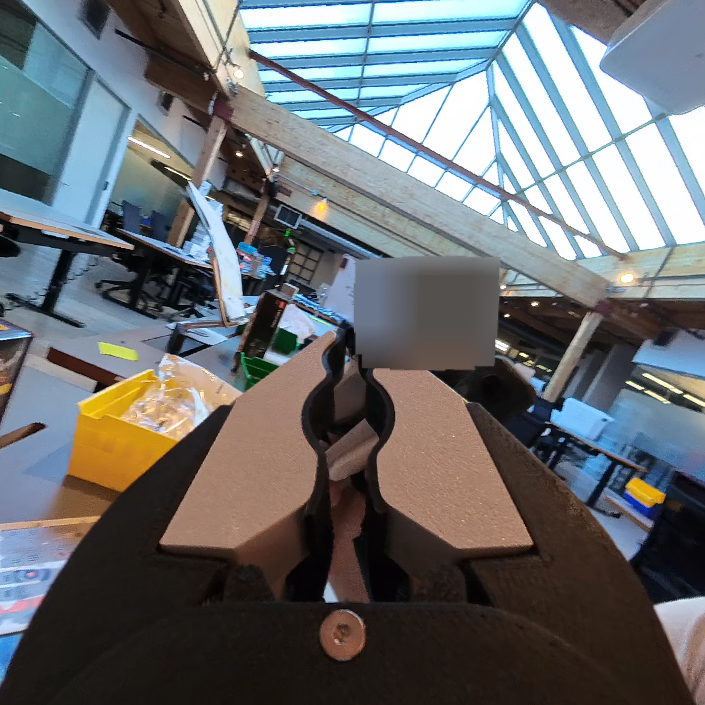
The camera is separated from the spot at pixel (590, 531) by 0.07 m.
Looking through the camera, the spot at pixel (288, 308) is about 1.89 m away.
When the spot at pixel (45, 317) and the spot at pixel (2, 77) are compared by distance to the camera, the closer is the spot at pixel (45, 317).
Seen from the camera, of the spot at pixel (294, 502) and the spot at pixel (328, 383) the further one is the spot at pixel (328, 383).
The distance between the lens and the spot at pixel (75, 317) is 3.14 m.
